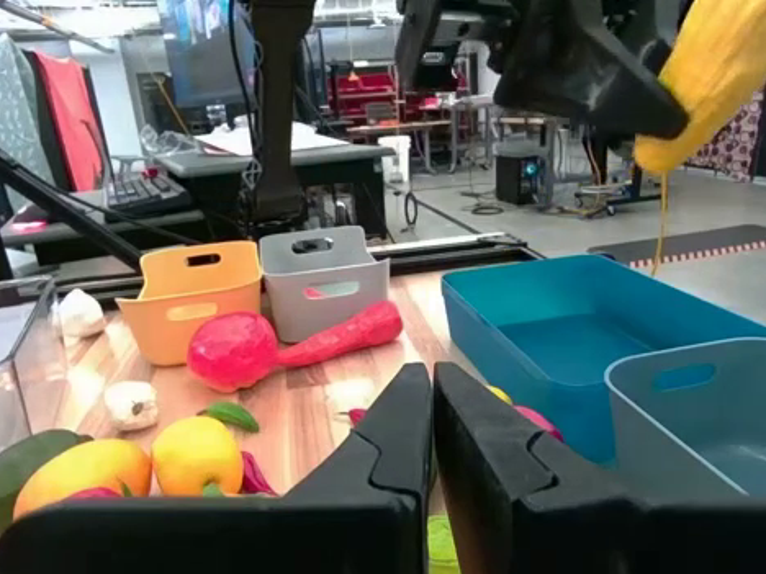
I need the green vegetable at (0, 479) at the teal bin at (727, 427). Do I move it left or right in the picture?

right

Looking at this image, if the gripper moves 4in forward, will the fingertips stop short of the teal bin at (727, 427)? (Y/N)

Y

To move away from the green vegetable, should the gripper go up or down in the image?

up

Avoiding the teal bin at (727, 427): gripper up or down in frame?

up

